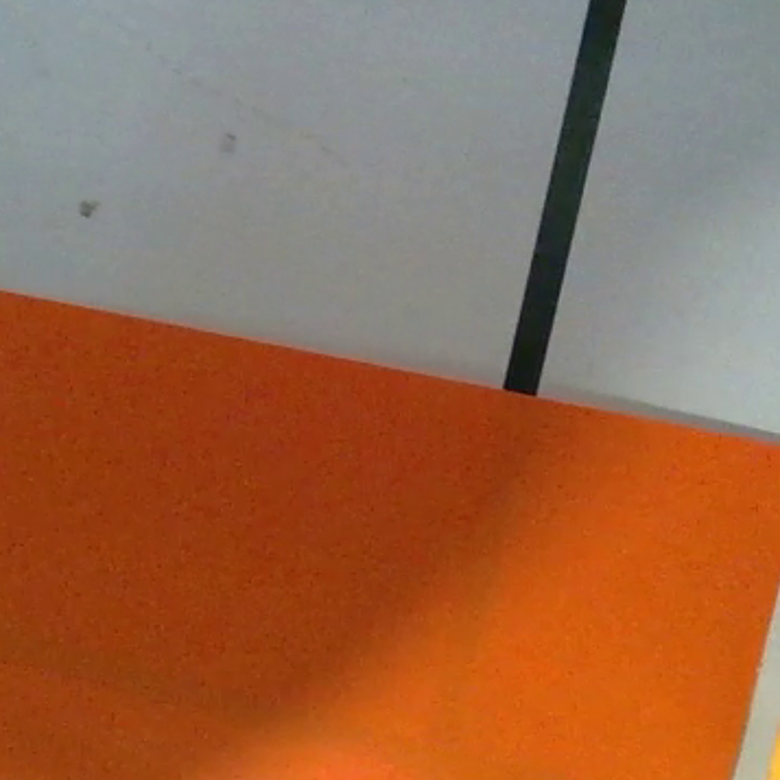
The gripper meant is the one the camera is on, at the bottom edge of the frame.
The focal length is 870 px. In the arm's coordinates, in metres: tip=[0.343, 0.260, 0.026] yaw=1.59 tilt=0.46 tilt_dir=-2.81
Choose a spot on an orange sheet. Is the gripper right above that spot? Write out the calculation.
Orange sheet: at (280, 654)
Going straight down, the gripper lands at: (353, 729)
Gap right in the image ≈ -0.009 m
Gap up in the image ≈ 0.009 m
Image right, in the arm's axes = (cos(yaw), sin(yaw)) = (cos(1.59), sin(1.59)) = (-0.019, 1.000)
Image up, in the arm's axes = (-sin(yaw), cos(yaw)) = (-1.000, -0.019)
Move = gap right × image right + gap up × image up = -0.009 × (-0.019, 1.000) + 0.009 × (-1.000, -0.019) = (-0.009, -0.009) m
New position = tip + move = (0.343, 0.260) + (-0.009, -0.009) = (0.334, 0.251) m
Length of the move = √((-0.009)² + (-0.009)²) = 0.013 m
Lined up (within 0.02 m)? 0.013 < 0.02, so yes
